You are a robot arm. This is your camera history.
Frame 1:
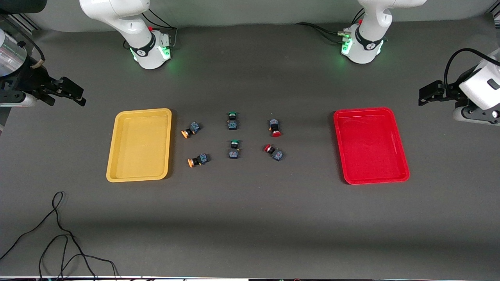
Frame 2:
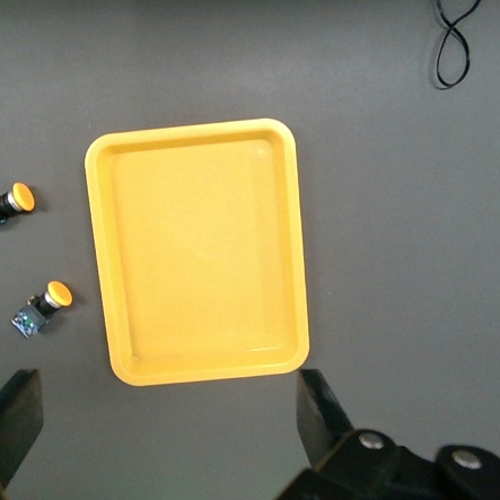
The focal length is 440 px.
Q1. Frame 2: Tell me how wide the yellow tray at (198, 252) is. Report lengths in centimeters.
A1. 26.6

